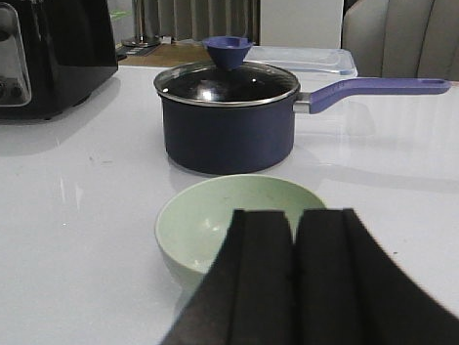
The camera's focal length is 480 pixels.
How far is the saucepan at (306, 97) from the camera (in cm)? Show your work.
True size ~ 33.7 cm
Edges: (162, 110), (449, 86)
Size in pixels = sqrt((449 - 162)**2 + (110 - 86)**2) = 288 px
Distance from the camera = focal length * true size / size in pixels = 480 * 33.7 / 288 = 56.2 cm
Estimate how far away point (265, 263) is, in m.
0.09
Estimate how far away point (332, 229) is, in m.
0.11
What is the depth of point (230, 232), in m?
0.10
